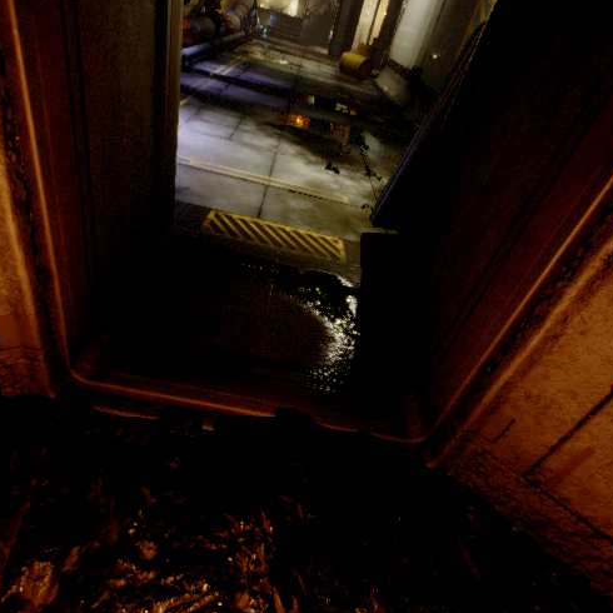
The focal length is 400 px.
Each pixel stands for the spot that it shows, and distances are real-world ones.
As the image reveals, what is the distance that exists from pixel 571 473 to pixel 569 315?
731mm

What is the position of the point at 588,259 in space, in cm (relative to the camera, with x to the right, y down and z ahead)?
(97, -16, 144)

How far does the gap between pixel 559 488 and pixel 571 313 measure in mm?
839

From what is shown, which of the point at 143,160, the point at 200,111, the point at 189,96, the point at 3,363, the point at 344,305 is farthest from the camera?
the point at 189,96

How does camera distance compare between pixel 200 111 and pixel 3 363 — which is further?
pixel 200 111

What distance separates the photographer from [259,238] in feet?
12.4

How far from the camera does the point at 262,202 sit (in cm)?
464

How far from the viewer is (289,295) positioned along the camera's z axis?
311 cm

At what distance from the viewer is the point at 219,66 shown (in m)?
11.4

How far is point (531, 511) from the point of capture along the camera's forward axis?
1.93m

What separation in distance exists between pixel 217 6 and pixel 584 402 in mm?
21073

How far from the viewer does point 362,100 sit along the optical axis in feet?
41.1

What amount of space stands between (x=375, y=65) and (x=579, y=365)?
969 inches

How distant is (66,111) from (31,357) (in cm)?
103

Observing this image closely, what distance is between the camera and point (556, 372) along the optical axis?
1.65 m

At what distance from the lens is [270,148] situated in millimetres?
6368

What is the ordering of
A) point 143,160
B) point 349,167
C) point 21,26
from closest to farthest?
point 21,26, point 143,160, point 349,167

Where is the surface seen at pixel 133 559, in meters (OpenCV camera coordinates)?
(-0.62, 0.91, 1.39)

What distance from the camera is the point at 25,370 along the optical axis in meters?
1.77

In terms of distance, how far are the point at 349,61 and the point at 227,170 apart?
14.0 metres

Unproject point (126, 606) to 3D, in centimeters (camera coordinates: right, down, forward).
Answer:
(-59, 98, 127)

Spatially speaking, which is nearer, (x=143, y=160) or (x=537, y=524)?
(x=537, y=524)

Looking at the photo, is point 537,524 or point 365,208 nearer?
point 537,524
